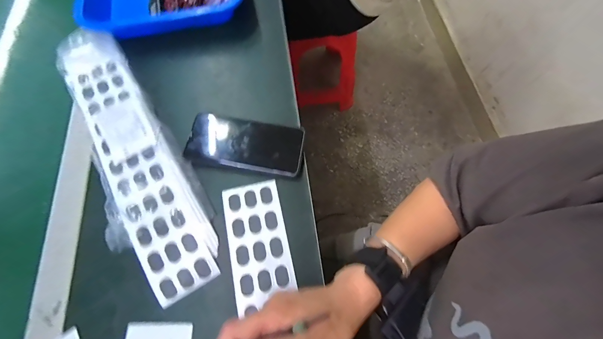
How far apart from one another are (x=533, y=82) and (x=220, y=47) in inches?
42.71

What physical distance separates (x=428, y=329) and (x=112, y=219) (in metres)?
0.377

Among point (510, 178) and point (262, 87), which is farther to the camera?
point (262, 87)

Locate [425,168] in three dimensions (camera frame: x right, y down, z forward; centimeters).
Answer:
(52.5, -0.3, 111.0)

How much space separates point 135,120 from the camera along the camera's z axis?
35.8 centimetres

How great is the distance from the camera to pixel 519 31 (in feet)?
3.121

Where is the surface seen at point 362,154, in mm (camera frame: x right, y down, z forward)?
(267, -64, 1137)

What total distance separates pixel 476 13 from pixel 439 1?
0.248 m

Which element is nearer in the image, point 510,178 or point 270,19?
point 510,178

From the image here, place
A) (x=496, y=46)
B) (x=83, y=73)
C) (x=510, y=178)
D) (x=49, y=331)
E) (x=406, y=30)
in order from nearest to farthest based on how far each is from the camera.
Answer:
1. (x=510, y=178)
2. (x=49, y=331)
3. (x=83, y=73)
4. (x=496, y=46)
5. (x=406, y=30)

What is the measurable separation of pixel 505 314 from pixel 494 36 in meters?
1.207

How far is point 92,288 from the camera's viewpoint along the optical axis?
0.312 m

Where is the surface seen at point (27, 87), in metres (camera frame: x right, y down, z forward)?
(-0.494, -0.148, 0.472)

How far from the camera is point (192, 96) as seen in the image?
1.333ft

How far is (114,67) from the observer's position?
0.399m

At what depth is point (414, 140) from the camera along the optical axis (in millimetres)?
1154

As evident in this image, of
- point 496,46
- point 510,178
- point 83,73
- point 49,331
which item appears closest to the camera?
point 510,178

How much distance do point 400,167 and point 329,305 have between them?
0.976 metres

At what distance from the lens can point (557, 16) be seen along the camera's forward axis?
0.842 m

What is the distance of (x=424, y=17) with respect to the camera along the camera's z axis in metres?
1.365

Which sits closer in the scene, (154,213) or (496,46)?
(154,213)

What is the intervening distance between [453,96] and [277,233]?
3.926ft

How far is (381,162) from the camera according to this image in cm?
112.6
